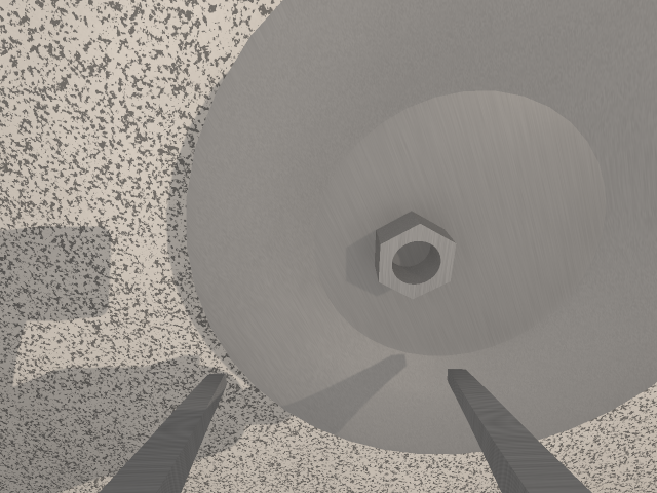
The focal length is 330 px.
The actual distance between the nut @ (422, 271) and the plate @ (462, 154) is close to 1.7 inches.
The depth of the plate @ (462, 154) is 4.5 inches.
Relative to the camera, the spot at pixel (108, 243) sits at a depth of 5.3 inches.
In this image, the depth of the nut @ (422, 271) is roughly 5.0 inches.
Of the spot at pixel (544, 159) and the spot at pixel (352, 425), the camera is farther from the spot at pixel (352, 425).
